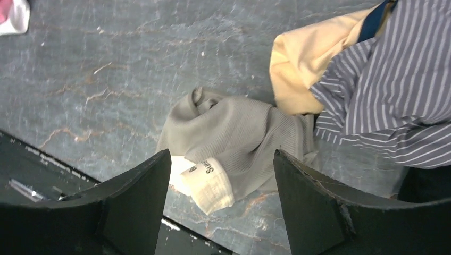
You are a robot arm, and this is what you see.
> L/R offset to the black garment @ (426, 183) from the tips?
The left-right offset of the black garment @ (426, 183) with respect to the end effector is 20.3 centimeters to the right.
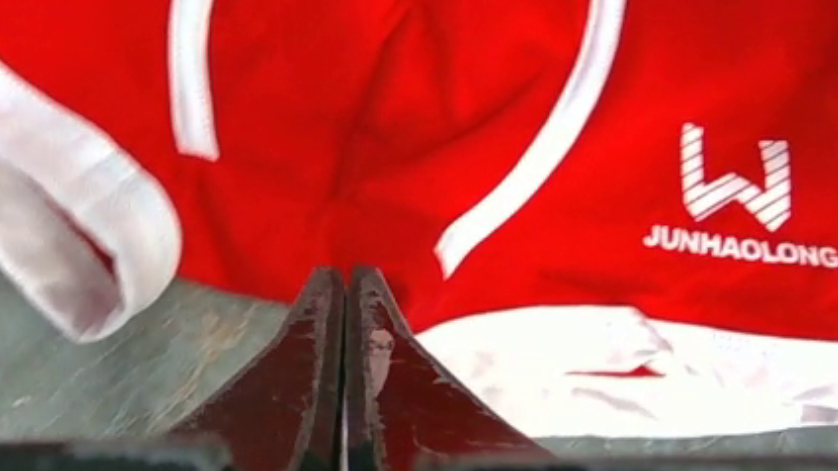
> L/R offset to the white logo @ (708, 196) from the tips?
The left-right offset of the white logo @ (708, 196) with respect to the end effector is 11.0 centimeters to the right.
